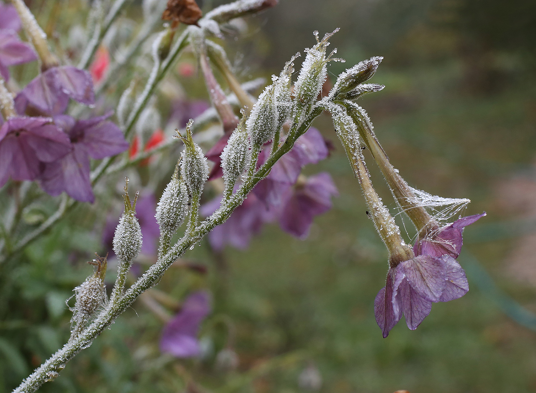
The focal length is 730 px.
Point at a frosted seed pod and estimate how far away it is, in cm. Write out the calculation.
Pixel: (89, 297)
Endpoints: (73, 338), (105, 257)
Apparent size = sqrt((105 - 73)^2 + (338 - 257)^2) = 87 px
Physical size ≈ 2.1 cm
Distance = focal length * physical size / apparent size = 730 * 2.1 / 87 = 17.6 cm
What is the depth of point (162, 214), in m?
0.177
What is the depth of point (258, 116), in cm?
17.8
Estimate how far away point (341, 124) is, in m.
0.181
